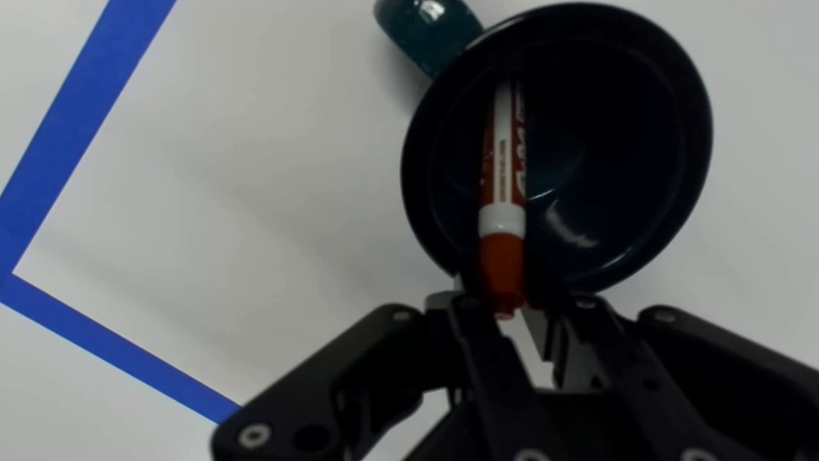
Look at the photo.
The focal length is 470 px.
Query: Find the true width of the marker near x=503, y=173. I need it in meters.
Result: 0.016 meters
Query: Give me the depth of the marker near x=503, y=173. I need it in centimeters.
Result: 16.9 centimeters
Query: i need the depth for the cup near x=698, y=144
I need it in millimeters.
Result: 161 millimeters
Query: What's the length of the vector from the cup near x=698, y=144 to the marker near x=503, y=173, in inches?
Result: 2.6 inches
